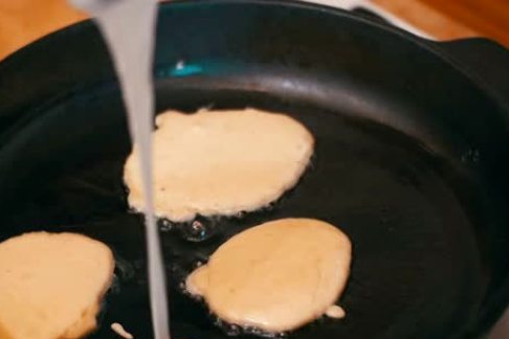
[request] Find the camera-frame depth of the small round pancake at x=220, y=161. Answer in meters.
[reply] Around 0.639 meters
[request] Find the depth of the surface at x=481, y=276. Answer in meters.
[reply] Around 0.578 meters
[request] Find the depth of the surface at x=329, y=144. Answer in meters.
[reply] Around 0.641 meters
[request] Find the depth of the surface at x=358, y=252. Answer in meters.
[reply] Around 0.591 meters
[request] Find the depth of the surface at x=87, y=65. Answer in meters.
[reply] Around 0.679 meters
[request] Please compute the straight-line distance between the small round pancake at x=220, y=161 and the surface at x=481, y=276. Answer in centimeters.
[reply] Around 13.4 centimeters
